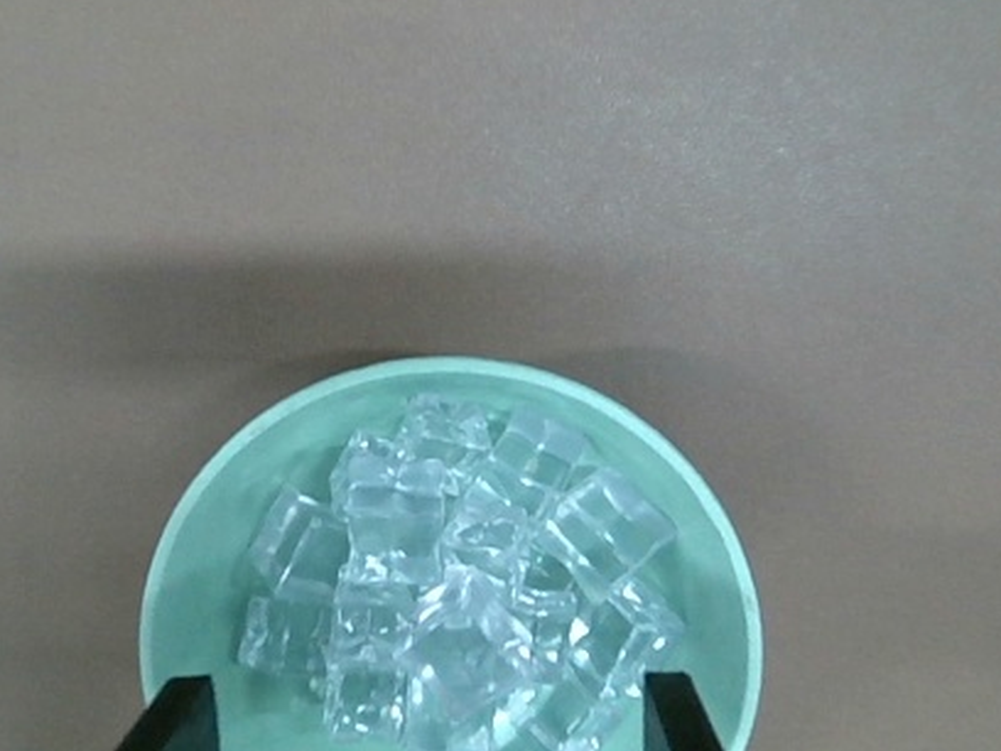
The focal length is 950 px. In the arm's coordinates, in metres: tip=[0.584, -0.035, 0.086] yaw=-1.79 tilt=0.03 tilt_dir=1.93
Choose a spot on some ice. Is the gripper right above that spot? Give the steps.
Ice: pixel (455, 592)
Where the gripper would land: (454, 562)
Offset right in the picture ≈ 0.001 m
Offset up in the picture ≈ -0.007 m
Picture right, in the arm's axes = (cos(yaw), sin(yaw)) = (cos(-1.79), sin(-1.79)) = (-0.217, -0.976)
Picture up, in the arm's axes = (-sin(yaw), cos(yaw)) = (0.976, -0.217)
Move = offset right · picture right + offset up · picture up = 0.001 · (-0.217, -0.976) + (-0.007) · (0.976, -0.217) = (-0.007, 0.001) m
New position = tip + move = (0.584, -0.035) + (-0.007, 0.001) = (0.577, -0.034) m
Distance to move = √((-0.007)² + 0.001²) = 0.007 m
Lined up (within 0.02 m)? 0.007 < 0.02, so yes
